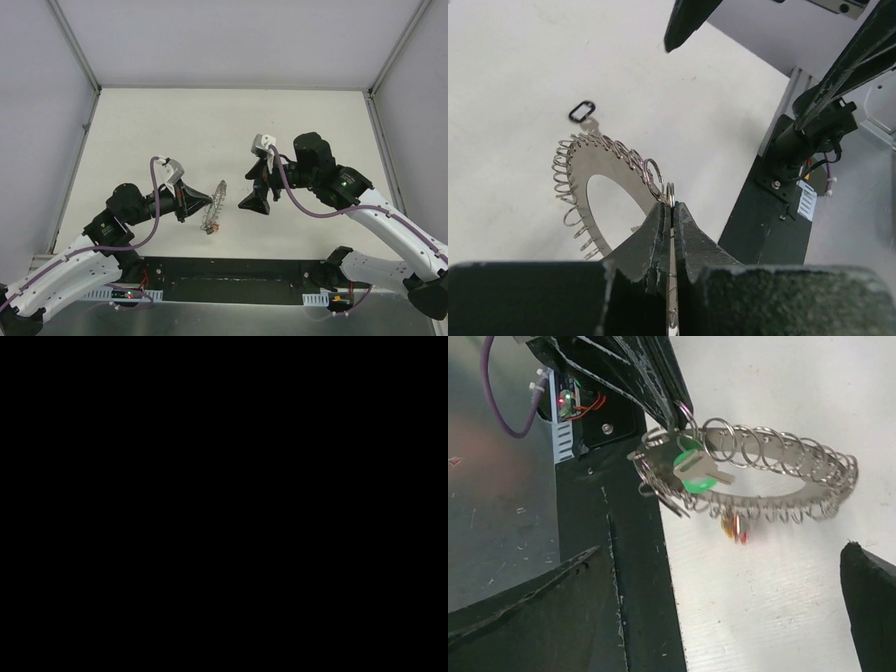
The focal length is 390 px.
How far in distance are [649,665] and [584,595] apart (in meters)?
0.299

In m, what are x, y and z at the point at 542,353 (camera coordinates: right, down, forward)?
(-0.129, -0.152, 0.418)

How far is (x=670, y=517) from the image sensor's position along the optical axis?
1.423 feet

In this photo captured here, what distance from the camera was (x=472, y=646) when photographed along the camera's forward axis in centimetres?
7.4

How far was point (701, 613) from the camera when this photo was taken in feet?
1.282

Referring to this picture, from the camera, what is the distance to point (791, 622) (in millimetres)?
357

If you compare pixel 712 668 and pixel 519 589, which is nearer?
pixel 519 589

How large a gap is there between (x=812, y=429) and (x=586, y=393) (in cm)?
29.0

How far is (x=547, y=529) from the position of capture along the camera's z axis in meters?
0.487

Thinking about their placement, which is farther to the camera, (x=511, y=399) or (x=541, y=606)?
(x=511, y=399)

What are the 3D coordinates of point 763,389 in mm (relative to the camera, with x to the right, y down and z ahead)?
(105, -131, 440)

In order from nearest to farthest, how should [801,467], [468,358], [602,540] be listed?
[801,467], [602,540], [468,358]

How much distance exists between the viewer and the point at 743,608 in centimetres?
37.7

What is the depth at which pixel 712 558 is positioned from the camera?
0.404m

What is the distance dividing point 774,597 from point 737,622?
0.044 m

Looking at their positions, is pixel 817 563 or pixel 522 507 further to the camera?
pixel 522 507

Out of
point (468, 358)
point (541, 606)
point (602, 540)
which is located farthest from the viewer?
point (468, 358)

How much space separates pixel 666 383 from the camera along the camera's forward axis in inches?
7.62

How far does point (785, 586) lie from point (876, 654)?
0.887ft

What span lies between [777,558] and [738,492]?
0.083 meters

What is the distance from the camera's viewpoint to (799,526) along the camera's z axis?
14.91 inches

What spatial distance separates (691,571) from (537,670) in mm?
316

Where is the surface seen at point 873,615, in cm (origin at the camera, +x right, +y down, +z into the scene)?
(5.9, 3.3, 10.7)
